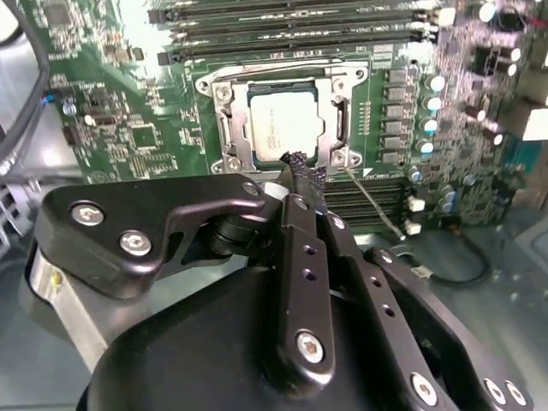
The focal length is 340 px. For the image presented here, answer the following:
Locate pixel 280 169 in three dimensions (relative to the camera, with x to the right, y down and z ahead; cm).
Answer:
(0.5, -2.3, 23.0)

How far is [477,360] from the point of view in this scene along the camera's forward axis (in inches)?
3.29

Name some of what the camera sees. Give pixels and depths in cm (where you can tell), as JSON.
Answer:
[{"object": "cpu cover", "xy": [225, 119], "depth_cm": 21.1}, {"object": "thin wire locking lever", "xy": [374, 204]}]

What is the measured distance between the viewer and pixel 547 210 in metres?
0.21

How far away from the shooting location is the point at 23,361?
0.19 metres

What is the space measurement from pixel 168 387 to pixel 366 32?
0.20m

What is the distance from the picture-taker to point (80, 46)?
19.5 cm

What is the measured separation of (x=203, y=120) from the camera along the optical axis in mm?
217

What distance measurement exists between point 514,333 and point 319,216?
141 millimetres

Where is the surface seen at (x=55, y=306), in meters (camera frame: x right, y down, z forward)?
(-0.047, 0.022, 0.073)

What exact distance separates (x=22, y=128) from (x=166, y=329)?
0.17 metres

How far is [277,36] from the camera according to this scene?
190 millimetres

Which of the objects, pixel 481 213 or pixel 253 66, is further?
pixel 481 213

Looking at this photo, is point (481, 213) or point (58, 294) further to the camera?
point (481, 213)

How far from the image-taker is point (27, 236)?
0.853ft

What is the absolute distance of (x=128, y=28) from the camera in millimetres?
190

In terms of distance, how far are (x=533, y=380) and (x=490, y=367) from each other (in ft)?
0.37

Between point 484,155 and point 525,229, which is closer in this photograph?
point 525,229
